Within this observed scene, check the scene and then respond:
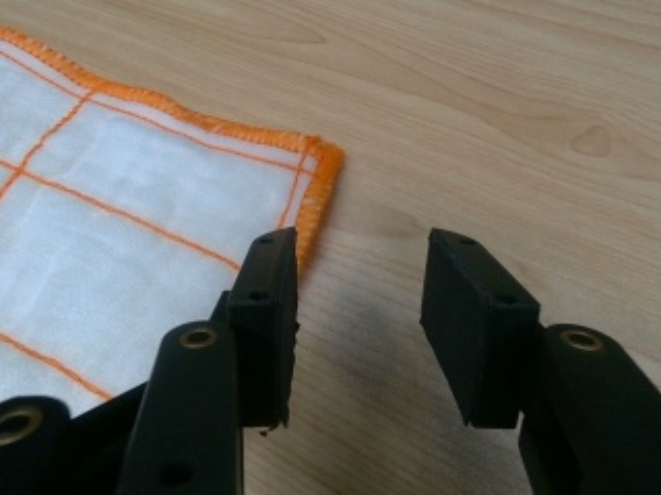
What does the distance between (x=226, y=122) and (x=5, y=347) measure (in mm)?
99

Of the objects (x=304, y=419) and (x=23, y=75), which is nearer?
(x=304, y=419)

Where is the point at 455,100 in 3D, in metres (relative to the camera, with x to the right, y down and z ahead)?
(0.045, -0.054, 0.165)

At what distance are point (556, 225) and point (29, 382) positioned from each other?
15.9 cm

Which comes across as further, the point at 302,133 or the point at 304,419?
the point at 302,133

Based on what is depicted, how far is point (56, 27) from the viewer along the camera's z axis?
0.618 ft

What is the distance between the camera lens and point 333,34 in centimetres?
18.3

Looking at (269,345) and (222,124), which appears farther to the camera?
(222,124)

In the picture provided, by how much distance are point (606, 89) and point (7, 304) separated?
0.701ft

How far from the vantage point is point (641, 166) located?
150mm

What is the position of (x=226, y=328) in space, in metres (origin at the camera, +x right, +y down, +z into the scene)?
(-0.017, 0.013, 0.071)

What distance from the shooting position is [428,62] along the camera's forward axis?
0.174m

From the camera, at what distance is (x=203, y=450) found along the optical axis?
5.0cm

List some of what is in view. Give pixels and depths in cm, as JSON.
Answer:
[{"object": "cloth", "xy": [36, 236], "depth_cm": 14.1}]

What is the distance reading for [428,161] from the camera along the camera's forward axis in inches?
5.99

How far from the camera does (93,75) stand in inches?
6.87

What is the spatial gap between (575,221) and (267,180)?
98mm

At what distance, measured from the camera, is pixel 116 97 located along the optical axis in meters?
0.168
